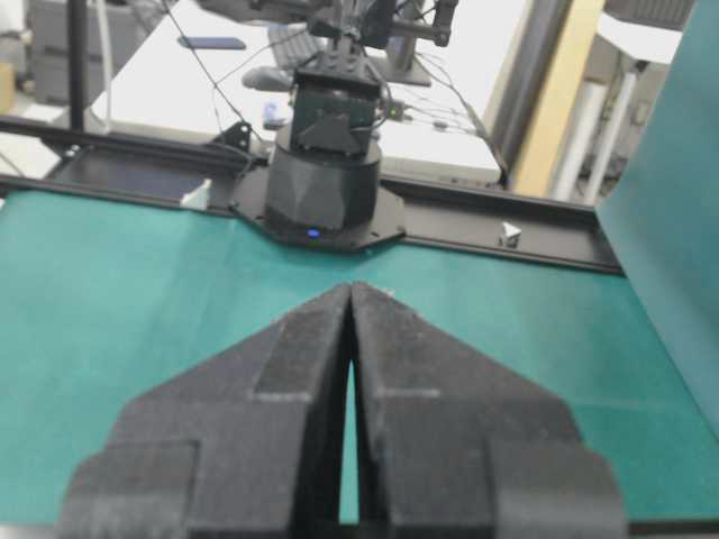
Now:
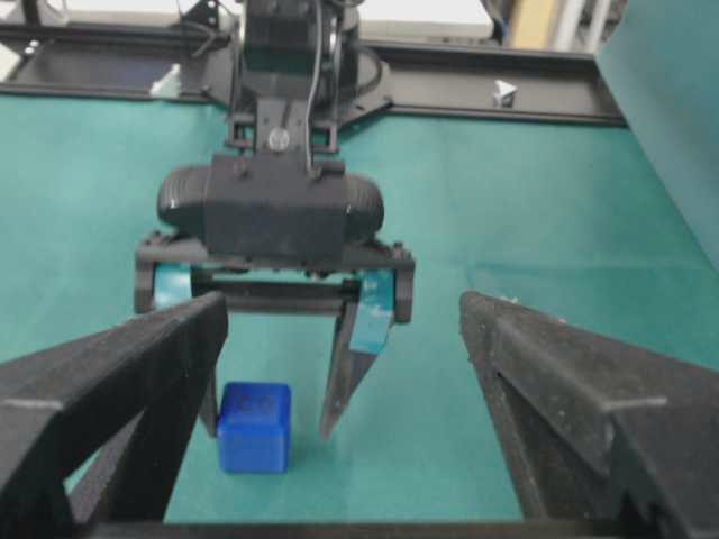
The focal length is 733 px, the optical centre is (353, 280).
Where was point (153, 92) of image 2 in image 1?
[183, 202]
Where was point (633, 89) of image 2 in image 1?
[630, 242]
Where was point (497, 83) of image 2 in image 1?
[503, 225]
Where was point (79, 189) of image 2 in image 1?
[104, 285]
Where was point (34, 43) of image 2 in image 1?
[75, 147]
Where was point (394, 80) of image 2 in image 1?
[407, 213]
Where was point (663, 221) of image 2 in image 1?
[656, 368]
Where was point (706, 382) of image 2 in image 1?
on the gripper
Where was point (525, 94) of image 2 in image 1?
[528, 237]
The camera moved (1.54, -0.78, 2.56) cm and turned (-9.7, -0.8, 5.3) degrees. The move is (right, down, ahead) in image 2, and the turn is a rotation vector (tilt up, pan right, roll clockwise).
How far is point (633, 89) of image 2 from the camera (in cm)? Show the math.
In image 1: (630, 242)
Lens distortion: small
Without the rotation = (630, 242) rotated by (9.7, 0.8, -5.3) degrees = (639, 88)
Shift in x = 639 − 633 = 6 px, too small to triangulate
Depth by eye ≈ 76.3 cm
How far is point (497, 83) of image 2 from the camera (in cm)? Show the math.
In image 1: (503, 225)
Lens distortion: small
Without the rotation = (503, 225) rotated by (9.7, 0.8, -5.3) degrees = (506, 82)
Shift in x = 506 − 497 = 9 px, too small to triangulate
Depth by eye ≈ 78.6 cm
